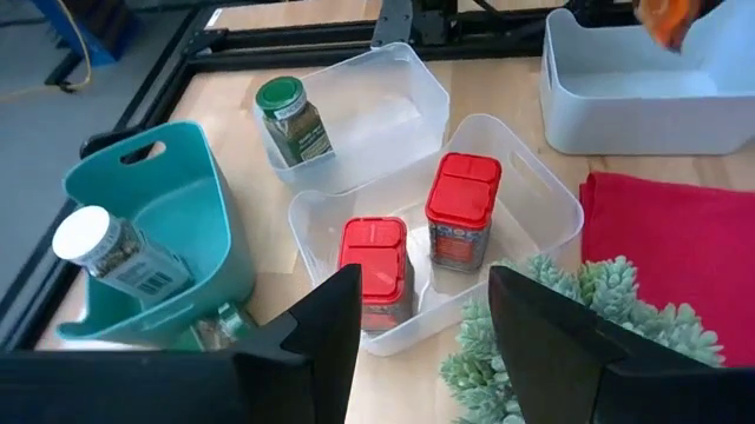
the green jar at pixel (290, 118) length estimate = 82 millimetres.
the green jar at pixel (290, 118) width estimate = 51 millimetres.
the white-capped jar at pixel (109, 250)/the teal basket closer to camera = The white-capped jar.
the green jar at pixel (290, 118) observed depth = 345 millimetres.
